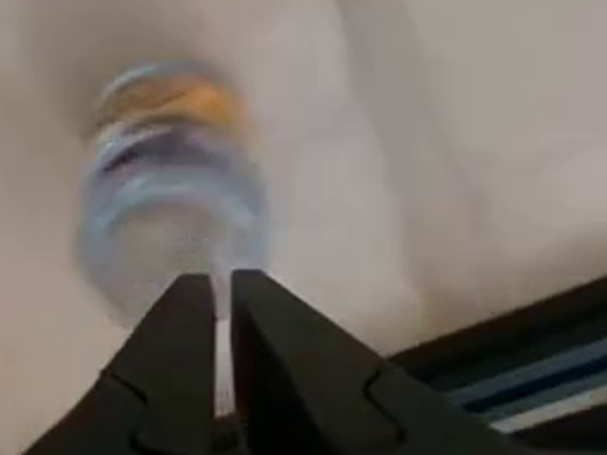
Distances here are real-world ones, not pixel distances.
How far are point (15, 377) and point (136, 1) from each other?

roughly 13.5 cm

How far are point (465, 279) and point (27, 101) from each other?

roughly 13.7 cm

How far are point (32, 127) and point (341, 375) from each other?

roughly 13.8 cm

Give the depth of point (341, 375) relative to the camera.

roughly 7.8 cm

